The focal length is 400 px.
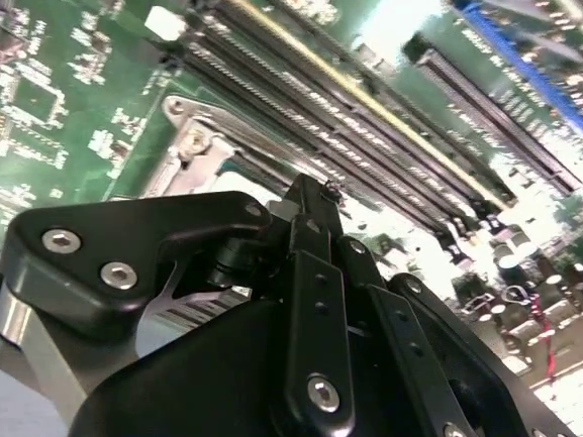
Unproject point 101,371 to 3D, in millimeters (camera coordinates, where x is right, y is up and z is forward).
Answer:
(-31, -25, 65)

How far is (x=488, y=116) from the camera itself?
0.467 feet

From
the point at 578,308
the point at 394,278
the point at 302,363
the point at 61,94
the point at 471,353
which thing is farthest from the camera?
the point at 578,308

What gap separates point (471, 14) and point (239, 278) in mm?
109

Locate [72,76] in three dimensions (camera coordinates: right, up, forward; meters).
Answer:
(-0.080, 0.052, 0.143)

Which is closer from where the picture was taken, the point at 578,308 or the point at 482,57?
the point at 482,57

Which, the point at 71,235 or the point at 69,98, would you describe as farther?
the point at 69,98

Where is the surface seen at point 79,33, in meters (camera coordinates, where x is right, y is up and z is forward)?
(-0.073, 0.064, 0.135)

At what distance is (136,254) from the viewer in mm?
76

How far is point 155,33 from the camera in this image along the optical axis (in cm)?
12.1

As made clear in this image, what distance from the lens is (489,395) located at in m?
0.089

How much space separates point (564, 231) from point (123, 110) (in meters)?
0.199

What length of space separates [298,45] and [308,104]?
2.1 centimetres

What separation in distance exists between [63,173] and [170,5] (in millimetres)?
91

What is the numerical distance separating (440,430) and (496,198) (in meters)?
0.128

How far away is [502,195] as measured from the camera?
0.167 metres

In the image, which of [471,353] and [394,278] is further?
[394,278]

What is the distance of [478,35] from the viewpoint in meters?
0.136

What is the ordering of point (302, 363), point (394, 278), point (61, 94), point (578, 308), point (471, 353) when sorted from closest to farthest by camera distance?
point (302, 363)
point (471, 353)
point (394, 278)
point (61, 94)
point (578, 308)

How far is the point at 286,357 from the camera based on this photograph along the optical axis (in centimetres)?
6.7

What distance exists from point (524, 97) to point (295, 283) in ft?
0.397

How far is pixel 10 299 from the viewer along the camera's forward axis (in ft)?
0.227

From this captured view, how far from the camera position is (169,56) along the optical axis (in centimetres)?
12.6
